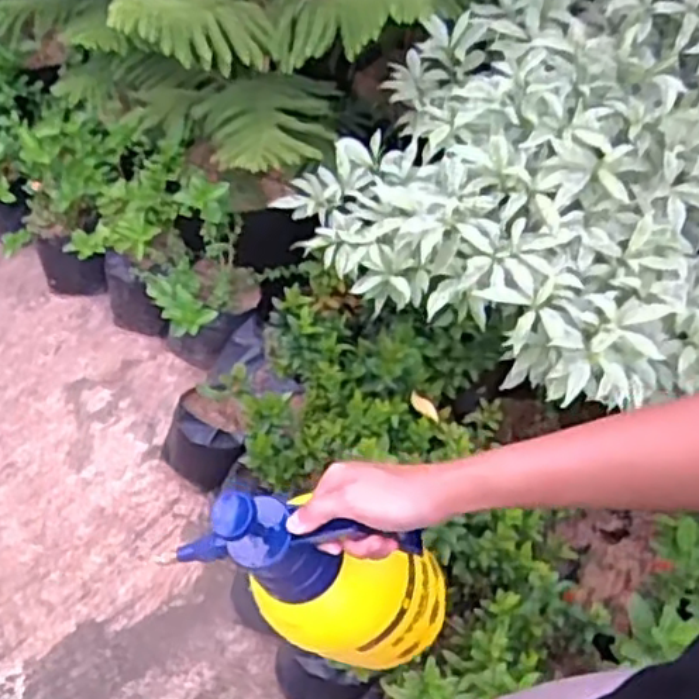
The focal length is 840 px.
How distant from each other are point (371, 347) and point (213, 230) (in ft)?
1.10

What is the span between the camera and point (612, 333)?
3.336 feet

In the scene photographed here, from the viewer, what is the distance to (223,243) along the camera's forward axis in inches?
55.09

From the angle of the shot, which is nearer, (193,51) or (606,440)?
(606,440)

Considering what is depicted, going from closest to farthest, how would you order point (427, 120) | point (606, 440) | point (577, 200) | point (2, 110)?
point (606, 440), point (577, 200), point (427, 120), point (2, 110)

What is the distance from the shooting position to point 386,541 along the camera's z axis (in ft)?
1.86

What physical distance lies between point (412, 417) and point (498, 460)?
72.4cm

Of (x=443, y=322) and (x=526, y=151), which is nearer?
(x=526, y=151)

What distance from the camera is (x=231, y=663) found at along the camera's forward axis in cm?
123.2

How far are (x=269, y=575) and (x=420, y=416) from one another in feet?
2.34

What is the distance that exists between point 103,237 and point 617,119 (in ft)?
2.59

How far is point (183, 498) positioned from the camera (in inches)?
53.28

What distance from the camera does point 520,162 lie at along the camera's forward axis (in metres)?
1.09

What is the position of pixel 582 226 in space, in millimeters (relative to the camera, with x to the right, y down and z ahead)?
(267, -140, 1050)

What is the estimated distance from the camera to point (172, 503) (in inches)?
52.99

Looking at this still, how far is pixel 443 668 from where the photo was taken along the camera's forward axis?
3.668ft

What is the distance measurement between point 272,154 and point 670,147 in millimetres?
483

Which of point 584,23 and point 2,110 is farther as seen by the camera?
point 2,110

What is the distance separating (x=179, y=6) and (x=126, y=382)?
632 mm

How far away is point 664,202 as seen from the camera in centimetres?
103.3

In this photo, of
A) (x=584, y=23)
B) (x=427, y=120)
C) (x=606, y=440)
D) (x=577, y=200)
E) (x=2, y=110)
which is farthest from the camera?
(x=2, y=110)

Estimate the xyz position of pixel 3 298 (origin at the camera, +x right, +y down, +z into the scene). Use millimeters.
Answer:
(-688, -103, 1615)

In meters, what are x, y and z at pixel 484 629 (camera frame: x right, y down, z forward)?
(0.171, 0.361, 1.089)
